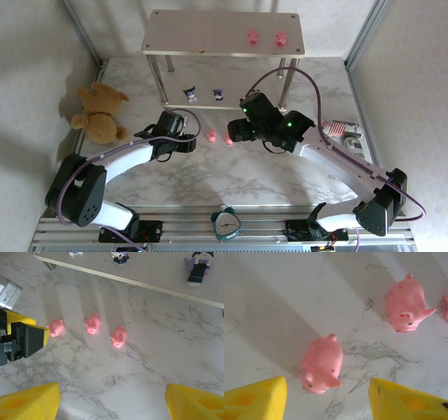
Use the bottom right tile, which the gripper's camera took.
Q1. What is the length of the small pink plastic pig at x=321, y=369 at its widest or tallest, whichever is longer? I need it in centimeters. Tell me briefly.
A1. The estimated length of the small pink plastic pig at x=321, y=369 is 4.4 centimeters.

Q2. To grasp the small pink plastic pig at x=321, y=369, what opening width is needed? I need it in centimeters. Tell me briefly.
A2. The width of the small pink plastic pig at x=321, y=369 is 3.0 centimeters.

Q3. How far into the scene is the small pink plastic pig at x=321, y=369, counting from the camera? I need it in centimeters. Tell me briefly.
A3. The small pink plastic pig at x=321, y=369 lies at roughly 11.2 centimeters from the camera.

